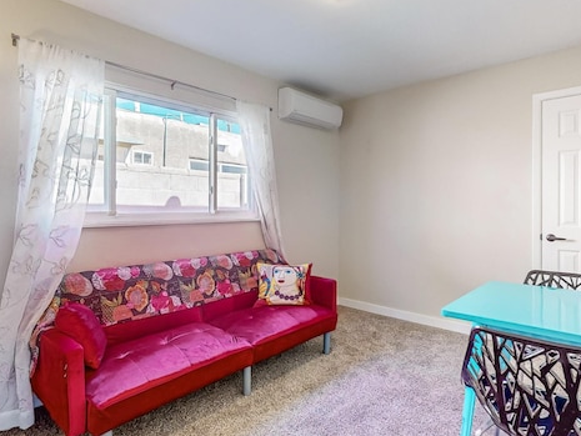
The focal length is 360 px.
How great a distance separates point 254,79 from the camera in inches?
137

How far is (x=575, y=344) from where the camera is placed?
4.04ft

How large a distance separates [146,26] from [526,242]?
140 inches

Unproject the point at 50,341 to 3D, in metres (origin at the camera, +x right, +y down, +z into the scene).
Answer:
(-1.19, 0.62, 1.92)

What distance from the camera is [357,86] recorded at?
3829mm

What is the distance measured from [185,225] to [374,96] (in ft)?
8.45

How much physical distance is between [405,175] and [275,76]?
68.0 inches

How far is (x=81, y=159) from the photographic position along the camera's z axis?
7.76 feet

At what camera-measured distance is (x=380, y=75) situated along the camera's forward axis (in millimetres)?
3472

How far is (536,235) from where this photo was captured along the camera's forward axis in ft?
9.59

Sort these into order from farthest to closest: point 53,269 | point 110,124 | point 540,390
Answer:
point 110,124 → point 53,269 → point 540,390

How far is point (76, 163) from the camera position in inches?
91.8

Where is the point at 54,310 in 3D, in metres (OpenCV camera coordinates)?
(-1.34, 0.52, 2.17)

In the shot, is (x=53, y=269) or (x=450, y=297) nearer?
(x=53, y=269)

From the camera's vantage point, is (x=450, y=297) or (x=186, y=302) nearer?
(x=186, y=302)

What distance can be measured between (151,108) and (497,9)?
2.62 m

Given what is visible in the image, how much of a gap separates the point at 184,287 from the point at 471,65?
10.4ft

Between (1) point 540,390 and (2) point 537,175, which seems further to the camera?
(2) point 537,175

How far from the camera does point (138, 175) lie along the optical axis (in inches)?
110

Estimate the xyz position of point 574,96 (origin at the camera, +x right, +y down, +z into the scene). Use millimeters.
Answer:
(2341, -998, 2704)

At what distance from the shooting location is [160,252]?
2.86 metres

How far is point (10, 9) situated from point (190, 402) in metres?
2.61

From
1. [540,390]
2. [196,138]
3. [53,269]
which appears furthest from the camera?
[196,138]
